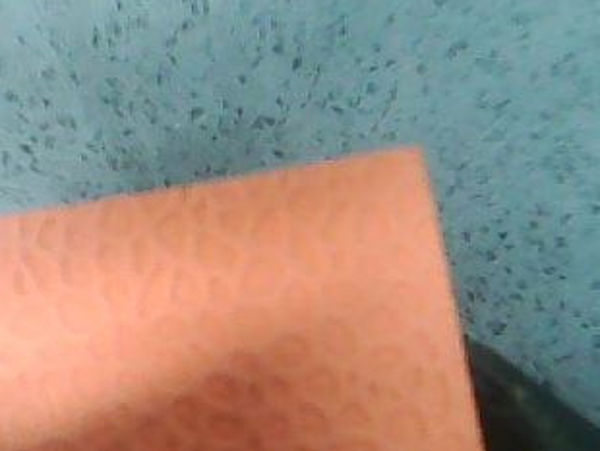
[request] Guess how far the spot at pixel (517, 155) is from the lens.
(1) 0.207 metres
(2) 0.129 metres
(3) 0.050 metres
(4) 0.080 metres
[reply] 1
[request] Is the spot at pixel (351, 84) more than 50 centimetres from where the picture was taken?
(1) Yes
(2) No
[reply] 2
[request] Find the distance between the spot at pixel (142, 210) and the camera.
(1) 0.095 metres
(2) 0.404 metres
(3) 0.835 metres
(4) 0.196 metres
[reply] 1
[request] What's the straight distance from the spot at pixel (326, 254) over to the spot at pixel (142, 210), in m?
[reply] 0.019 metres
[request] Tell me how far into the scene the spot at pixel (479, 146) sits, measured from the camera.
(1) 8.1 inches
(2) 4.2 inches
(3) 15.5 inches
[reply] 1
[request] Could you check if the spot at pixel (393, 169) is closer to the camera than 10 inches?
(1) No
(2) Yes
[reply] 2
